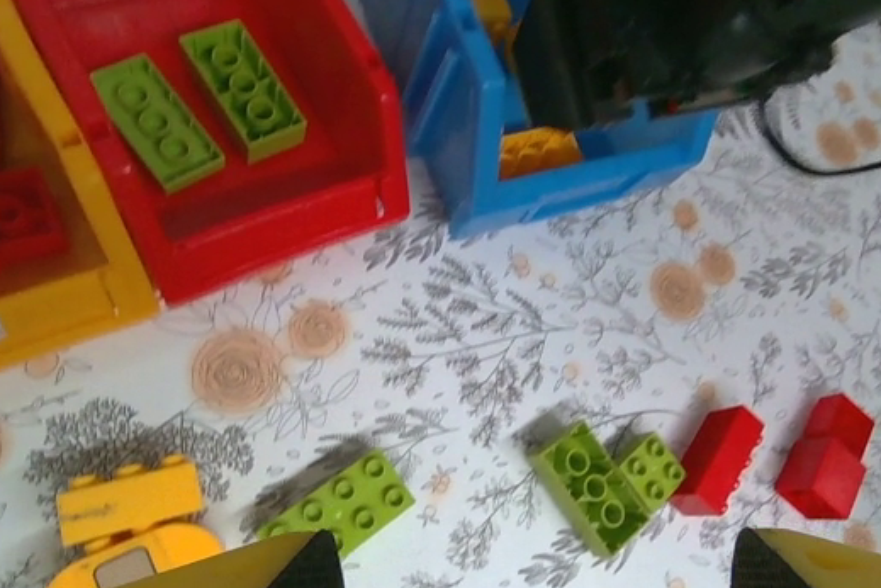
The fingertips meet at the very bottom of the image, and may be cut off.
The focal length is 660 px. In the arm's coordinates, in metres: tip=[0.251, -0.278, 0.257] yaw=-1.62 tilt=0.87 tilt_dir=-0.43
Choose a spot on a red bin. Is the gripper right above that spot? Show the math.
Red bin: pixel (299, 216)
Spot straight below the gripper: (326, 555)
Error right in the image: about -0.029 m
Error up in the image: about 0.144 m
Image right, in the arm's axes = (cos(yaw), sin(yaw)) = (cos(-1.62), sin(-1.62)) = (-0.049, -0.999)
Image up, in the arm's axes = (-sin(yaw), cos(yaw)) = (0.999, -0.049)
Move = error right * image right + error up * image up = -0.029 * (-0.049, -0.999) + 0.144 * (0.999, -0.049) = (0.145, 0.022) m
New position = tip + move = (0.251, -0.278) + (0.145, 0.022) = (0.396, -0.256) m
Distance to move = sqrt(0.145^2 + 0.022^2) = 0.147 m
Lined up (within 0.02 m)? 0.147 >= 0.02, so no
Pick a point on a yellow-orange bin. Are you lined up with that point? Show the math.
Yellow-orange bin: pixel (43, 310)
Spot straight below the gripper: (326, 555)
Error right in the image: about -0.119 m
Error up in the image: about 0.089 m
Image right, in the arm's axes = (cos(yaw), sin(yaw)) = (cos(-1.62), sin(-1.62)) = (-0.049, -0.999)
Image up, in the arm's axes = (-sin(yaw), cos(yaw)) = (0.999, -0.049)
Move = error right * image right + error up * image up = -0.119 * (-0.049, -0.999) + 0.089 * (0.999, -0.049) = (0.095, 0.115) m
New position = tip + move = (0.251, -0.278) + (0.095, 0.115) = (0.346, -0.163) m
Distance to move = sqrt(0.095^2 + 0.115^2) = 0.149 m
Lined up (within 0.02 m)? 0.149 >= 0.02, so no
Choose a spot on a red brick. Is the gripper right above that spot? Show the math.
Red brick: pixel (9, 216)
Spot straight below the gripper: (326, 555)
Error right in the image: about -0.142 m
Error up in the image: about 0.132 m
Image right, in the arm's axes = (cos(yaw), sin(yaw)) = (cos(-1.62), sin(-1.62)) = (-0.049, -0.999)
Image up, in the arm's axes = (-sin(yaw), cos(yaw)) = (0.999, -0.049)
Move = error right * image right + error up * image up = -0.142 * (-0.049, -0.999) + 0.132 * (0.999, -0.049) = (0.139, 0.135) m
New position = tip + move = (0.251, -0.278) + (0.139, 0.135) = (0.390, -0.143) m
Distance to move = sqrt(0.139^2 + 0.135^2) = 0.194 m
Lined up (within 0.02 m)? 0.194 >= 0.02, so no
